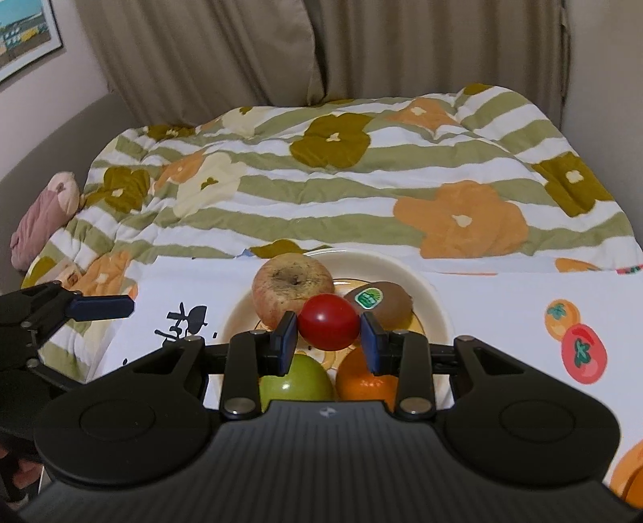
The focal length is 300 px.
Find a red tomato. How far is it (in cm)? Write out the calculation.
Pixel: (326, 320)
Edges: (306, 301), (350, 344)
Span in the image = sqrt((350 - 306)^2 + (344 - 301)^2) = 62 px
True span: about 3.1 cm
Distance from the camera = focal length * true span / span in the image = 300 * 3.1 / 62 = 15.0 cm
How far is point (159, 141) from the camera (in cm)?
114.7
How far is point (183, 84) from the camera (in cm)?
117.8
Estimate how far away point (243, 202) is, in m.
0.755
